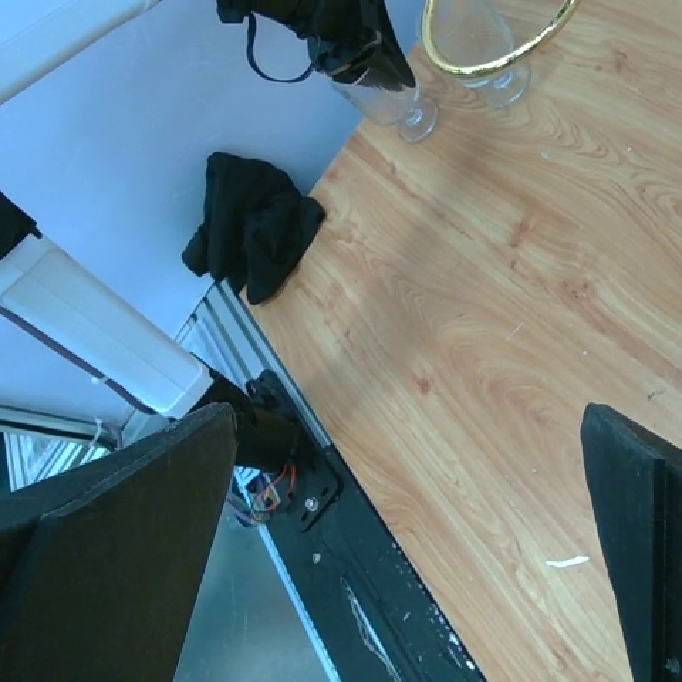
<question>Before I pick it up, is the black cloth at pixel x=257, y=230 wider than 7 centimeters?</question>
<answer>Yes</answer>
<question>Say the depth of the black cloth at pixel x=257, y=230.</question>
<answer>73.8 centimeters</answer>
